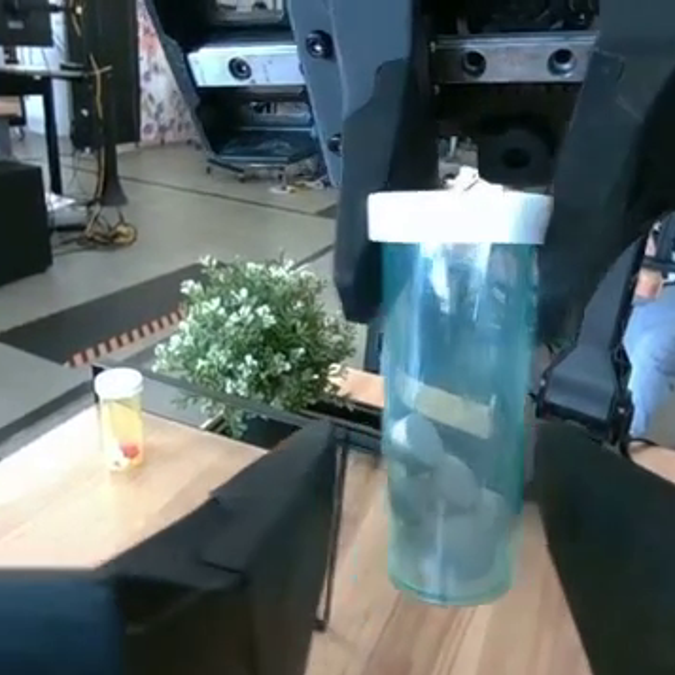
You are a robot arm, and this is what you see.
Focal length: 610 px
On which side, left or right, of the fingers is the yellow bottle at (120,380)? left
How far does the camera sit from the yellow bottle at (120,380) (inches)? 14.9 in
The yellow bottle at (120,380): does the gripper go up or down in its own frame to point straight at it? down
